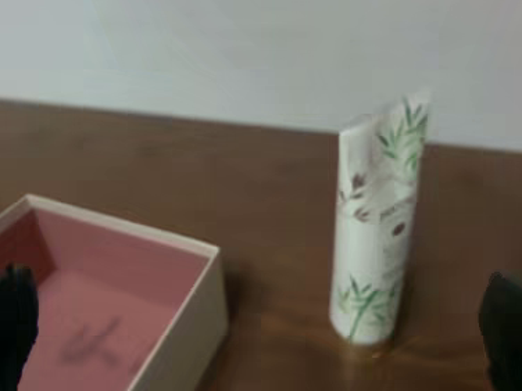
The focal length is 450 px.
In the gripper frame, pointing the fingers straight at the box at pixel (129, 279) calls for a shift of 11.2cm left and 20.1cm down.
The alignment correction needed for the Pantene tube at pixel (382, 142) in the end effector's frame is 7.1cm right and 3.8cm down.
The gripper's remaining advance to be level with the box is 23.2cm.
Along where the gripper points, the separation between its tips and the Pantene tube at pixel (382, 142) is 16.4cm.
